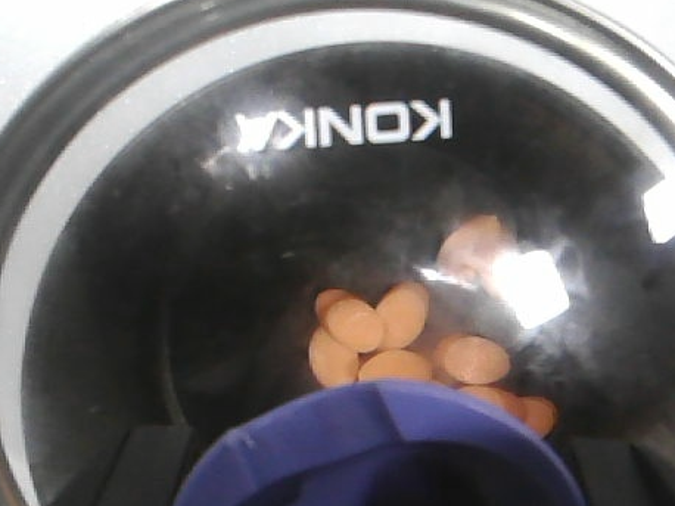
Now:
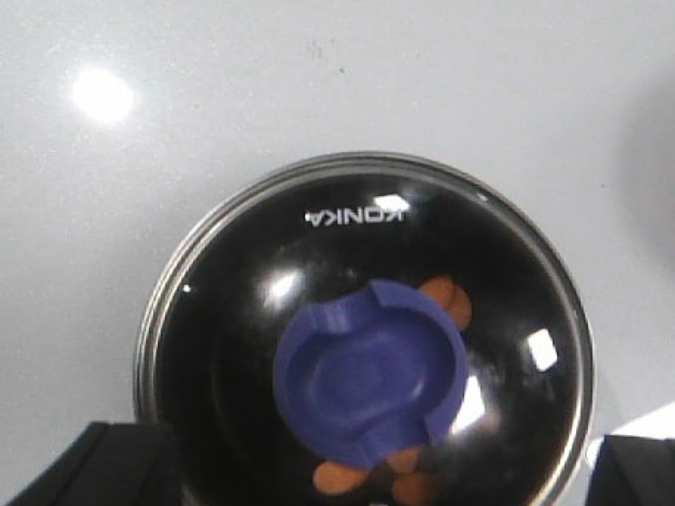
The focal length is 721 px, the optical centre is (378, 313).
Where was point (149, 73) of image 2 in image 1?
out of view
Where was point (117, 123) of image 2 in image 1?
out of view
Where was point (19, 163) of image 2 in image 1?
out of view
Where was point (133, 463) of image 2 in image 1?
on the gripper
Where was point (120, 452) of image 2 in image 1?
on the gripper
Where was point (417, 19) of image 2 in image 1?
out of view
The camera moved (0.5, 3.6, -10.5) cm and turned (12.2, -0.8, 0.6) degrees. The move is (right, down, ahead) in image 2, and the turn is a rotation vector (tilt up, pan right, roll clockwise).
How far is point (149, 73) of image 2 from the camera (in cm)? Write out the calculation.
In image 1: out of view, so can't triangulate
Depth ≈ 37.0 cm
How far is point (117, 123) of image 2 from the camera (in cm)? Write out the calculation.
In image 1: out of view, so can't triangulate
Depth ≈ 36.8 cm
